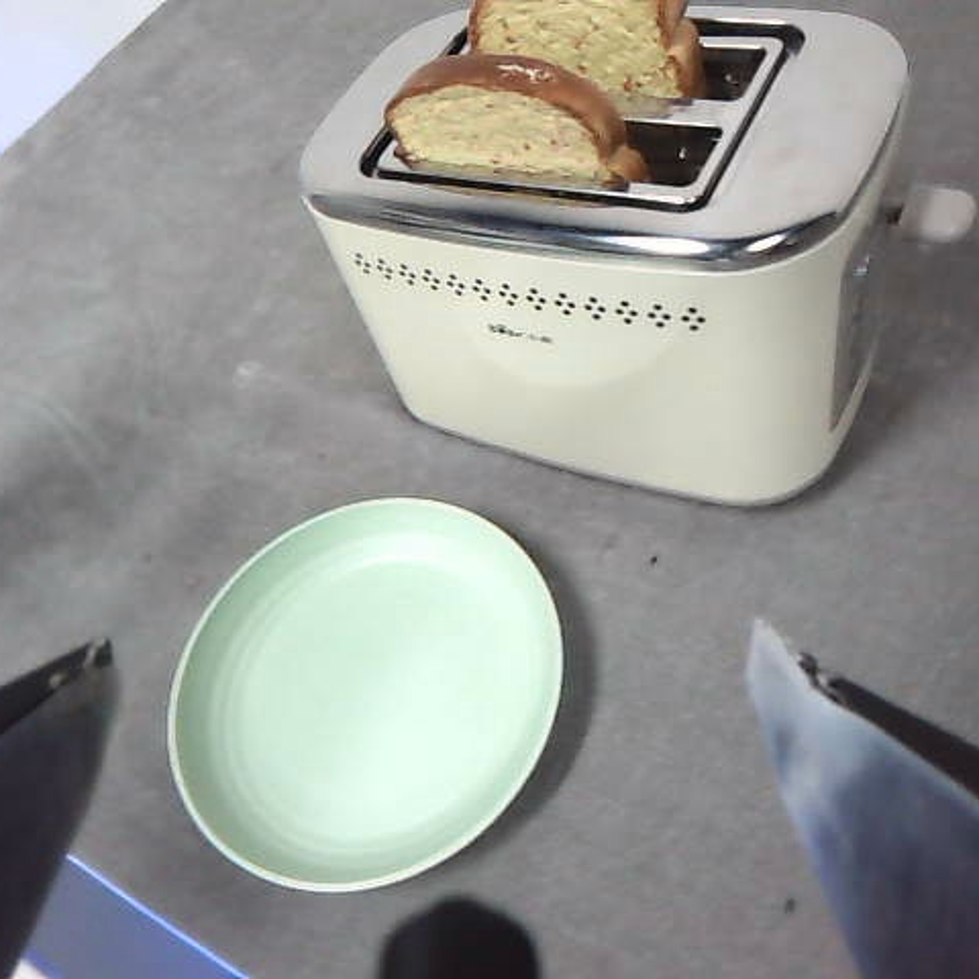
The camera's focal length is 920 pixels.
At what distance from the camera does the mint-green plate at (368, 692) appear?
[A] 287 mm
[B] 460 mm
B
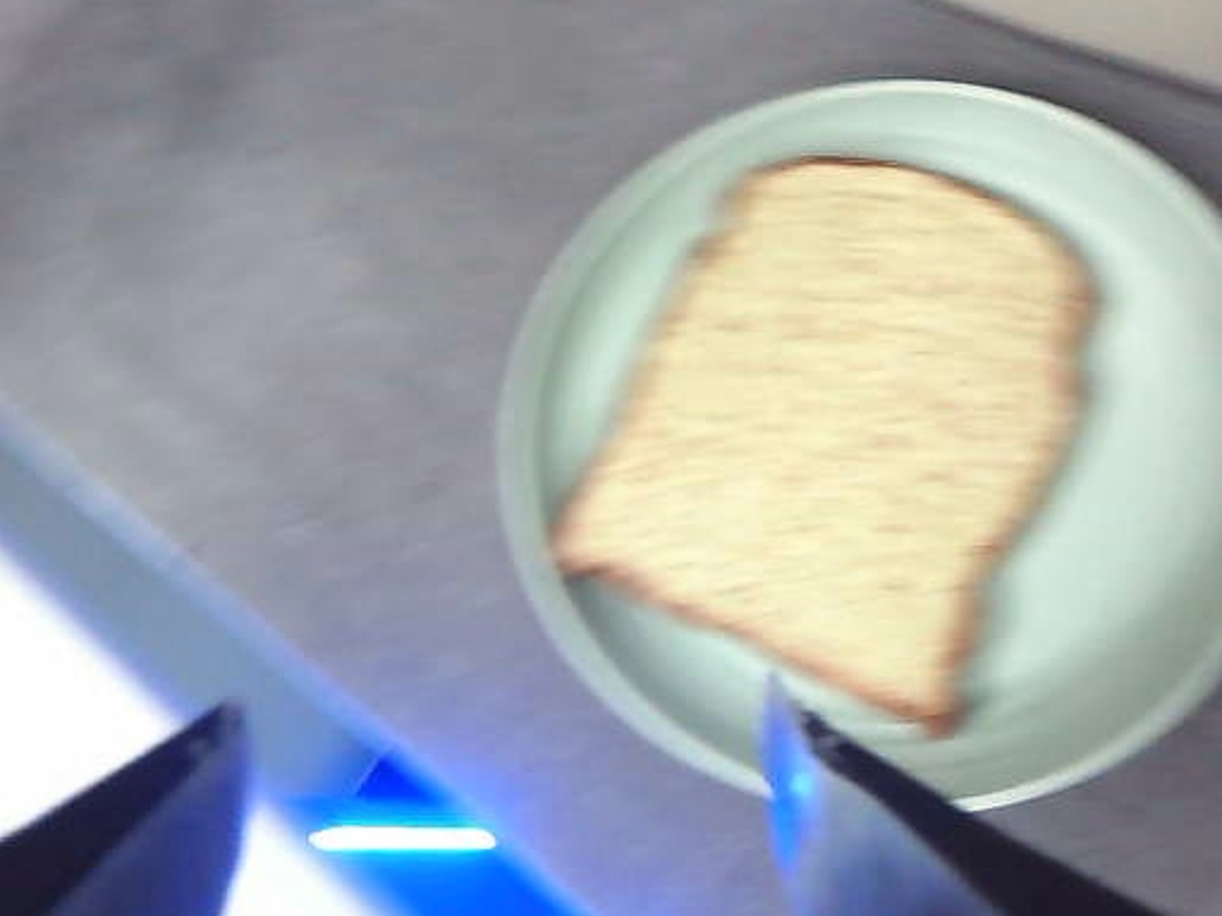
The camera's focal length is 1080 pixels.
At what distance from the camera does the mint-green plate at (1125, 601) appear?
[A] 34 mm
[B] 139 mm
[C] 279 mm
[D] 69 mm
C
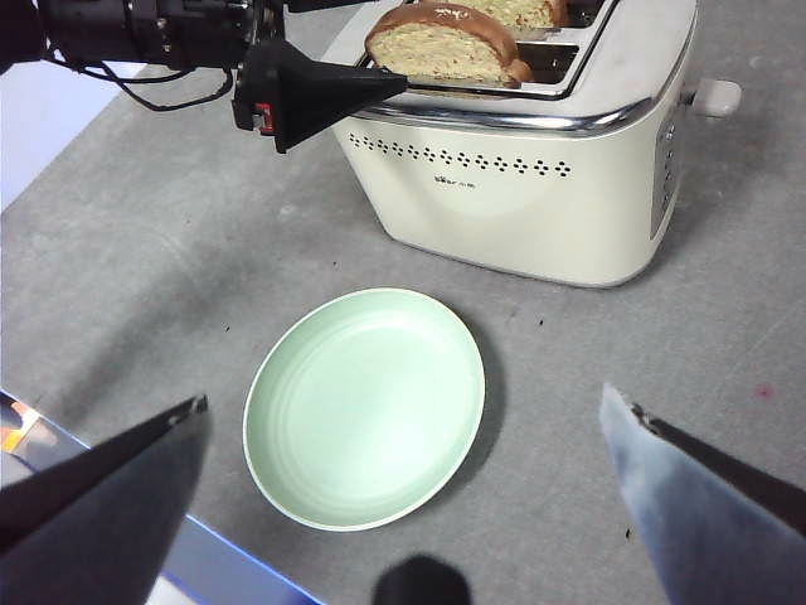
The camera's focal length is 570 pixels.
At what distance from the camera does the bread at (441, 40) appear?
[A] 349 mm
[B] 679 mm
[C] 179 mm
A
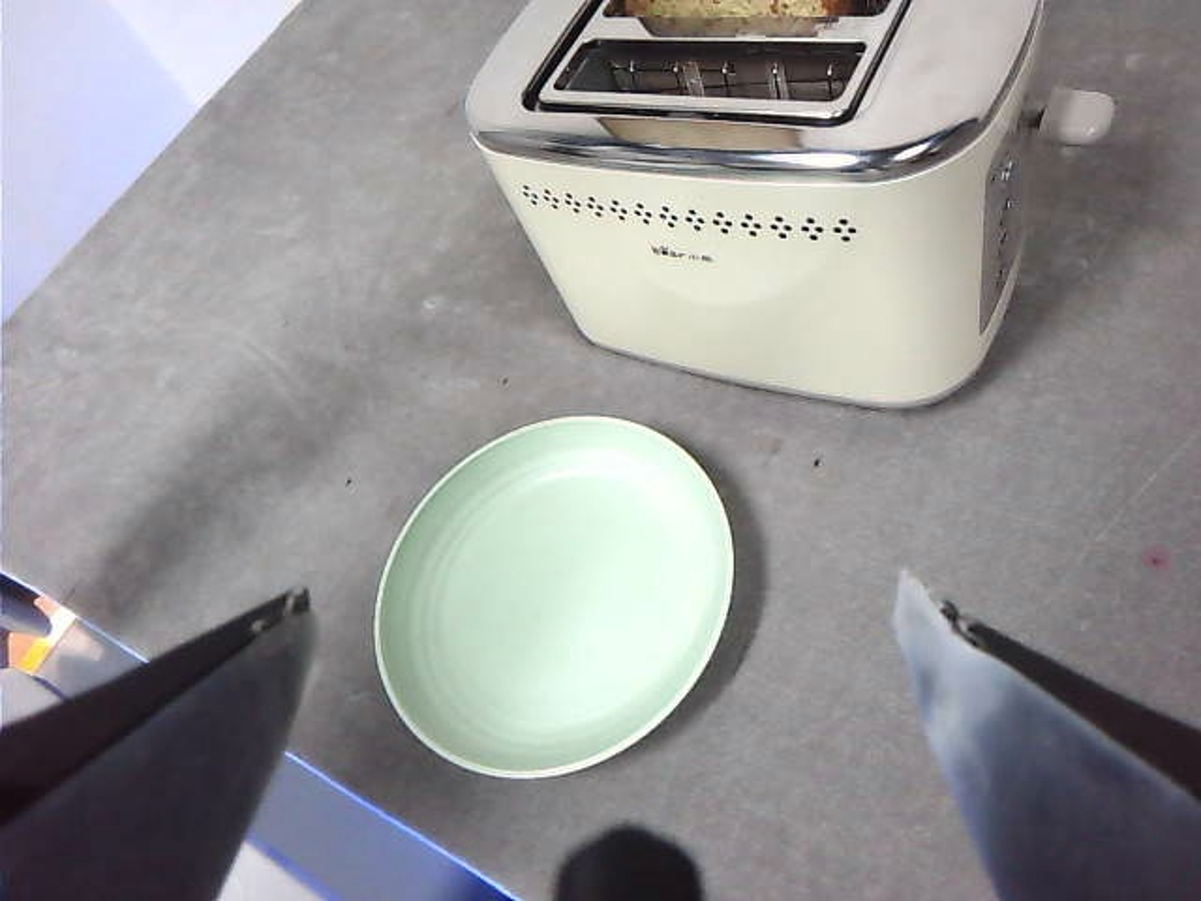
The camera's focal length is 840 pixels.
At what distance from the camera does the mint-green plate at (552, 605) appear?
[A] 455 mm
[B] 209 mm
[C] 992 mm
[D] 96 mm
A
